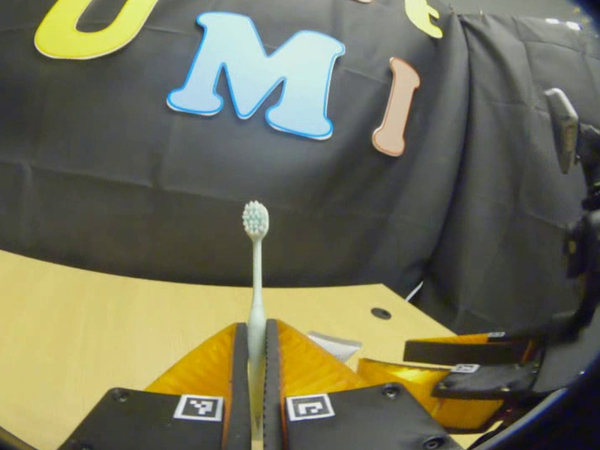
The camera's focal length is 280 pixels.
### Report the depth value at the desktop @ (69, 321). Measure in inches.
11.7 inches

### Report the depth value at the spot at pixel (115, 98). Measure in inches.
17.0 inches

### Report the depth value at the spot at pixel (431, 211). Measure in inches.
39.5 inches

